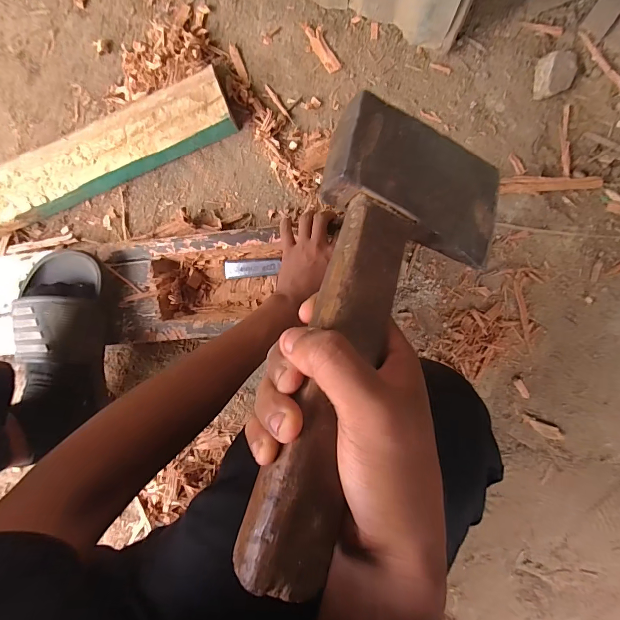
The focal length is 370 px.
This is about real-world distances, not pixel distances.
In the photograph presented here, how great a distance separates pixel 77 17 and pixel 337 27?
0.391 m

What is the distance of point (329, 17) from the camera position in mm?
504

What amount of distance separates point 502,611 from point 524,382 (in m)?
0.344

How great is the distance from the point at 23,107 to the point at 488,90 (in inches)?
27.31

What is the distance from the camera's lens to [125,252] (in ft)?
1.654

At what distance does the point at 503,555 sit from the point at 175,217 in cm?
69.0

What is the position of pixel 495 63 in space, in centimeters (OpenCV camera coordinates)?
(24.8, -33.0, 49.0)

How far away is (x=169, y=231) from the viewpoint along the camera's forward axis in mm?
544

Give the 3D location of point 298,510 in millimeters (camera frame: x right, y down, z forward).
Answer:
(-5, 78, 143)

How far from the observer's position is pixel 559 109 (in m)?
0.491

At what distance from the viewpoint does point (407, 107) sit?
19.92 inches

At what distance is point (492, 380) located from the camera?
515 millimetres

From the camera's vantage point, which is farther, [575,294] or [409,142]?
[575,294]

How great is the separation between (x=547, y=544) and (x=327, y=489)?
1.880 ft

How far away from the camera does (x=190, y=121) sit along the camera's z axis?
493 mm

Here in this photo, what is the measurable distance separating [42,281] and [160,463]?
0.327 meters

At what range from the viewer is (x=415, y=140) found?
7.62 inches

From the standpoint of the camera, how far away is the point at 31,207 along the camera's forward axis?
528 mm

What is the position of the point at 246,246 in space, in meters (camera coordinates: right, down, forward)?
(-0.085, -0.085, 0.485)

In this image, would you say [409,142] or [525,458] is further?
[525,458]
